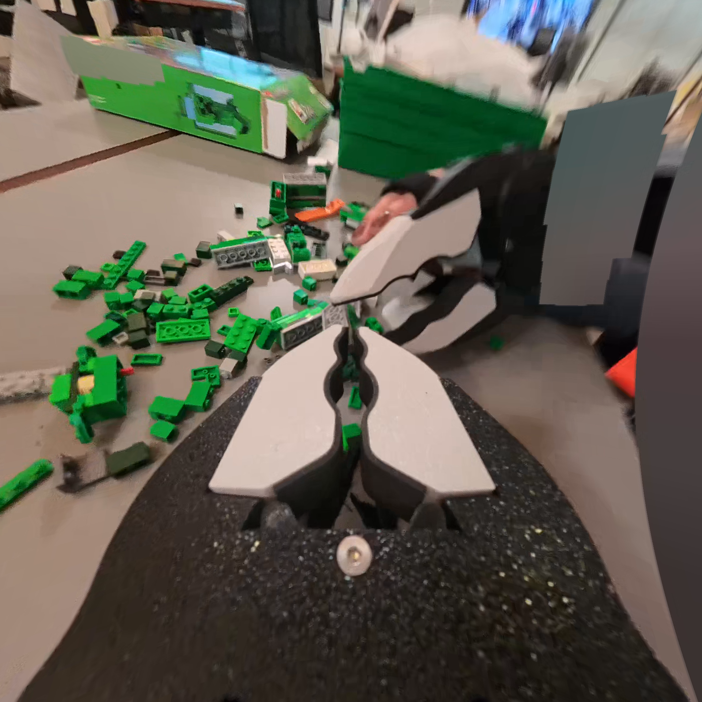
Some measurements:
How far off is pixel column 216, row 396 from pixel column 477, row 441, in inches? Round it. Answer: Looks like 6 in.
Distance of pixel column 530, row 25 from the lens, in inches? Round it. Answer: About 147 in.
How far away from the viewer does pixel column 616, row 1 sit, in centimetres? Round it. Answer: It's roughly 385 cm from the lens.
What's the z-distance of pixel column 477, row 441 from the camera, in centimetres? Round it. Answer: About 8 cm from the camera.
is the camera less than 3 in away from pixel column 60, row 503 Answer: no
